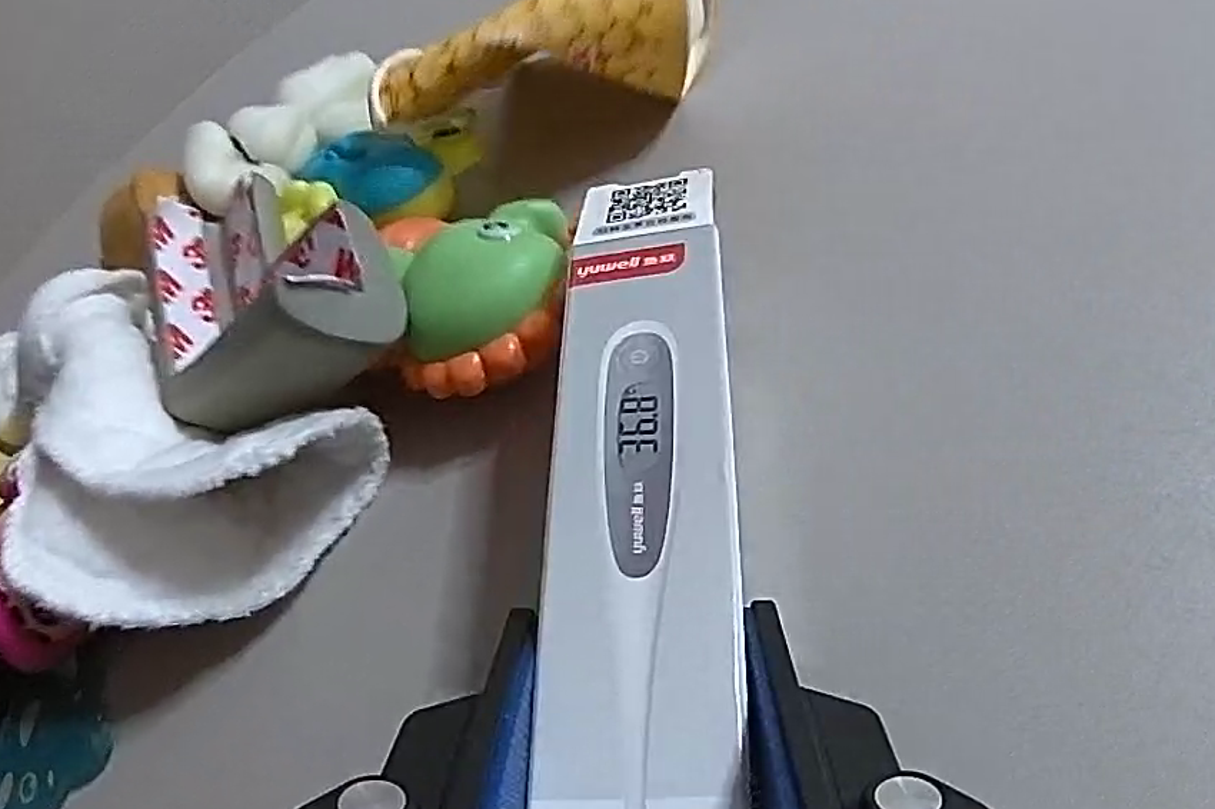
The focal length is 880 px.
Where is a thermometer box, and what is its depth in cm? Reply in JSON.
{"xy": [643, 601], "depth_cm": 10.8}
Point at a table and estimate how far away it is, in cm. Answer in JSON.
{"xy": [1001, 200], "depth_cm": 17.9}
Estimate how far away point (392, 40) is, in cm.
34.4
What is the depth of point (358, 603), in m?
0.166
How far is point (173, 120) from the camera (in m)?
0.392
